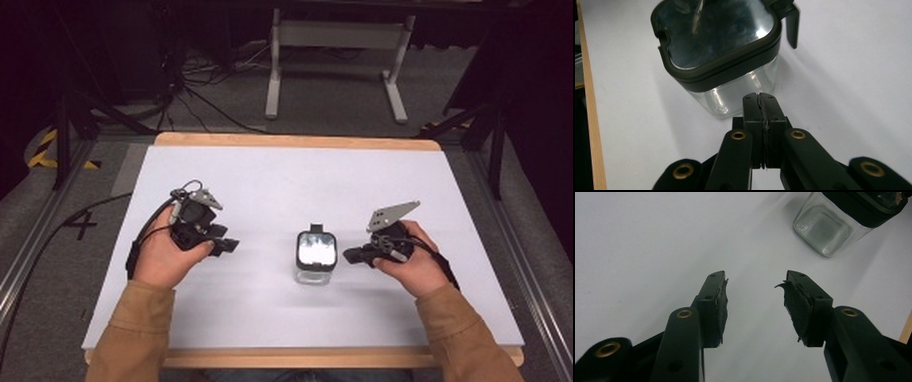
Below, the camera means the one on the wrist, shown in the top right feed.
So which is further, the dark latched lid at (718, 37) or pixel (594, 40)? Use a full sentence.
Given the dark latched lid at (718, 37) and pixel (594, 40), the farther one from the lens is pixel (594, 40).
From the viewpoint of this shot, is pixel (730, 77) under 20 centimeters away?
yes
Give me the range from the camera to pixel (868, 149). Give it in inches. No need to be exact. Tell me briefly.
Along the camera's viewing axis, pixel (868, 149) is 6 inches out.
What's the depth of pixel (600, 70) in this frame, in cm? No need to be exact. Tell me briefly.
Pixel (600, 70) lies at roughly 22 centimeters from the camera.
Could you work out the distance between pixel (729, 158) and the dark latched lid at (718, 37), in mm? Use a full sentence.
The dark latched lid at (718, 37) lies at a distance from pixel (729, 158) of about 75 millimeters.
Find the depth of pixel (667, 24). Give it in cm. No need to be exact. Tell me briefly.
From the lens, pixel (667, 24) is about 11 centimeters away.
